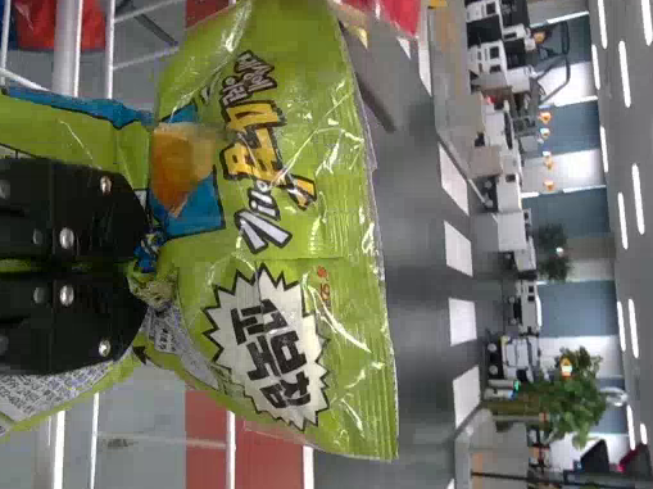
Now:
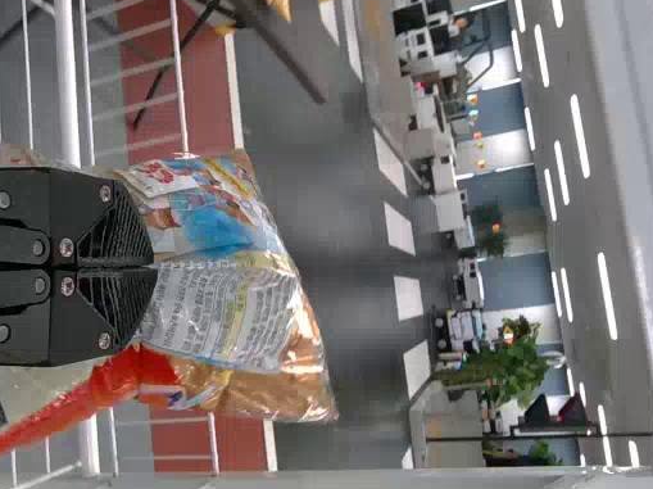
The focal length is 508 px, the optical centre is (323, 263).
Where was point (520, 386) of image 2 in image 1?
[575, 424]
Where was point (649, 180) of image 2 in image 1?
out of view
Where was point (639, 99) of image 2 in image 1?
out of view
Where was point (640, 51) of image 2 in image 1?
out of view
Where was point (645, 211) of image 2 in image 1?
out of view
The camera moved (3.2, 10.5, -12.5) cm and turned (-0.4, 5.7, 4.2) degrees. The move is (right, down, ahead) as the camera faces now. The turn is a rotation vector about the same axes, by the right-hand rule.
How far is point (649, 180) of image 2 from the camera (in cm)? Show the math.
In image 1: out of view, so can't triangulate
Depth ≈ 24.2 cm
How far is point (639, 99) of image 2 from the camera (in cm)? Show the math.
In image 1: out of view, so can't triangulate
Depth ≈ 24.6 cm
